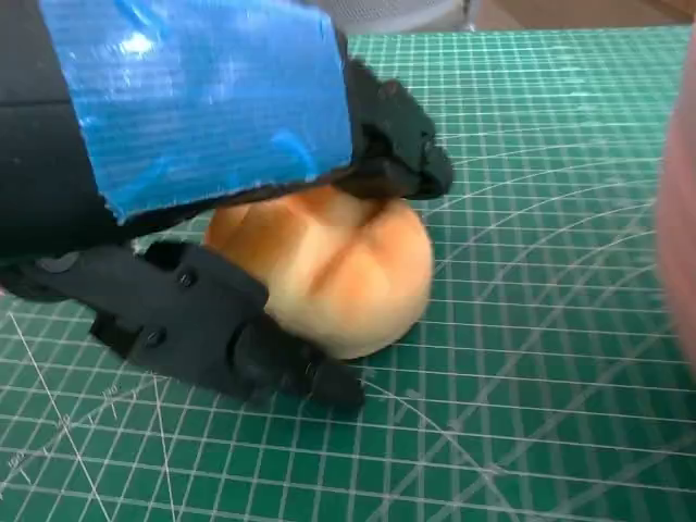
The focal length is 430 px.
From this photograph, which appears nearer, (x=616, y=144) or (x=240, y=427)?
(x=240, y=427)

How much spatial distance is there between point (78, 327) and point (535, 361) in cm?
17.4

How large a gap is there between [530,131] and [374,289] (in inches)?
6.49

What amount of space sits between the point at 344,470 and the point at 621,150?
0.206 metres

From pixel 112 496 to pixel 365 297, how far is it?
0.099 m

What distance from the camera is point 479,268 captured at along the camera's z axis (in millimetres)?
174

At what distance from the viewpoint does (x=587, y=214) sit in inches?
7.48

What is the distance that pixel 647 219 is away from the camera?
18.6 cm

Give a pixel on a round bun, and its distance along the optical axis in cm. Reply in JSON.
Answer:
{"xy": [333, 268], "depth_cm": 12.2}

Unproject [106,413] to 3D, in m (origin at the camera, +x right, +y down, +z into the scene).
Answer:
(-0.083, 0.052, 0.146)

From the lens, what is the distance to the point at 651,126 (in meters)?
0.227

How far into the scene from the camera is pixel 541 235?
18.3cm

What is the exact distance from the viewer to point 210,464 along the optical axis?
0.436 feet

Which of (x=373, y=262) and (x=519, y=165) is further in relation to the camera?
(x=519, y=165)

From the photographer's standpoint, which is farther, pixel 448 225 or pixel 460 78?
pixel 460 78

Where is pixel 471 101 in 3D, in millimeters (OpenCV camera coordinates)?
(75, -97, 255)

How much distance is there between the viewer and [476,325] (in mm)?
157

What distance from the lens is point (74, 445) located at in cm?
14.0
